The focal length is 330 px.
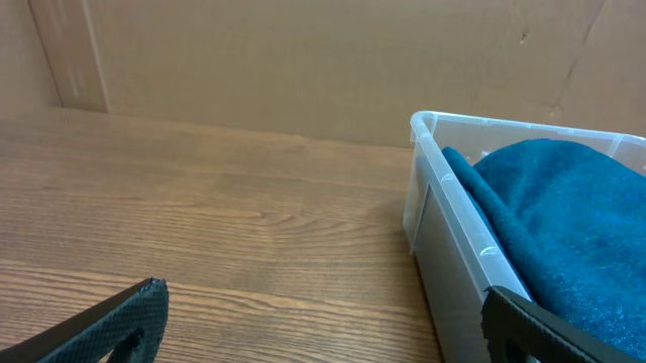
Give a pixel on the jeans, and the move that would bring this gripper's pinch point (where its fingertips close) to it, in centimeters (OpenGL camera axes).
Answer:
(565, 216), offset (19.3, 0.7, -16.3)

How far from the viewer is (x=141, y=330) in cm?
8.3

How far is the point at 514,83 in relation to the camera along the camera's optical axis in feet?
1.847

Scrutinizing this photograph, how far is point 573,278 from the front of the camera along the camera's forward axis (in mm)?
163

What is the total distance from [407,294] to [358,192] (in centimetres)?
18.3

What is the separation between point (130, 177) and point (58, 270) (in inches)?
6.65

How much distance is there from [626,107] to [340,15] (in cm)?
52.6

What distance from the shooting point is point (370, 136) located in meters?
0.621

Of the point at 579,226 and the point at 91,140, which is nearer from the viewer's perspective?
the point at 579,226

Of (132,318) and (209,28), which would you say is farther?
(209,28)

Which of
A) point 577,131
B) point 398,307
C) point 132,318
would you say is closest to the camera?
point 132,318

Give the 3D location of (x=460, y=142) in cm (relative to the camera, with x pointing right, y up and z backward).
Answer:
(15.7, 4.6, -37.6)

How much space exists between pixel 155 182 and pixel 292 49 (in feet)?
1.001

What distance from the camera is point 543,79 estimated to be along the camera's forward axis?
21.94 inches

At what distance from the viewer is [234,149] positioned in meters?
0.542

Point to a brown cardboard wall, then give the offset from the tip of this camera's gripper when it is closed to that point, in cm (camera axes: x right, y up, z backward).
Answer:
(304, 61), offset (-3.3, 24.2, -46.5)

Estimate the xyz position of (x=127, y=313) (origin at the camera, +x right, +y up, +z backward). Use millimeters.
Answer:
(-47, -31, -77)

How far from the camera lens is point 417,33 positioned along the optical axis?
1.745 ft

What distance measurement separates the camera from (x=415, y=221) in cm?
35.7
